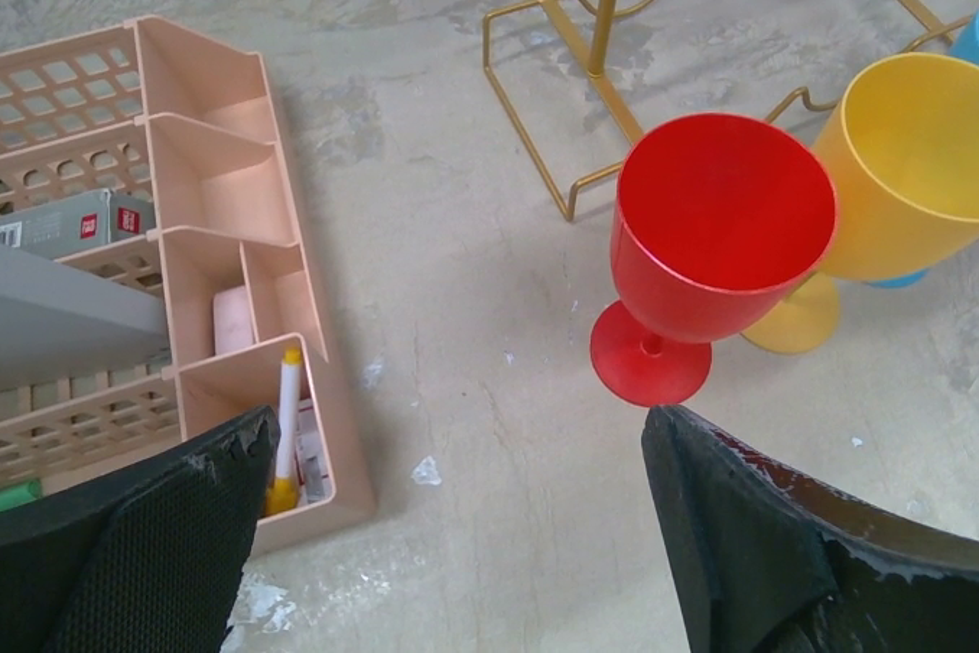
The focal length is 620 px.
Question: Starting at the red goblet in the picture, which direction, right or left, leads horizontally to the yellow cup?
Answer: right

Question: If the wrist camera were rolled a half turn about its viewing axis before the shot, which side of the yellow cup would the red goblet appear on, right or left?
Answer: right

